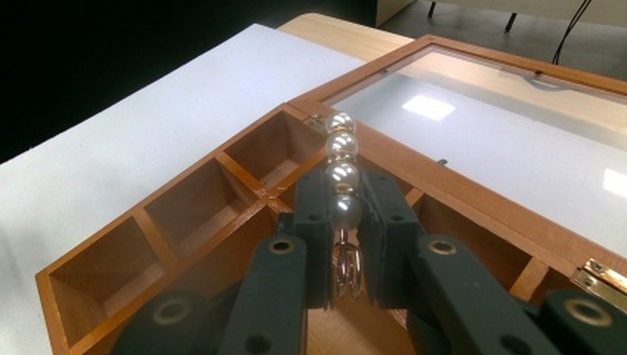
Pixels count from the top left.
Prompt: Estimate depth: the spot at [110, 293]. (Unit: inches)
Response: 8.6 inches

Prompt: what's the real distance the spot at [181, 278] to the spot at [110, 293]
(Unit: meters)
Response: 0.088 meters

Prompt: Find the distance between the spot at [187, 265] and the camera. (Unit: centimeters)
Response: 17.0 centimeters

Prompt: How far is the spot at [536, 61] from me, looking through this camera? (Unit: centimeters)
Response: 27.5 centimeters

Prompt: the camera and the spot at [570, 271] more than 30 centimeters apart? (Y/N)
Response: N

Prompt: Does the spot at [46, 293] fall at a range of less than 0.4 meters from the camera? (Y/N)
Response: Y

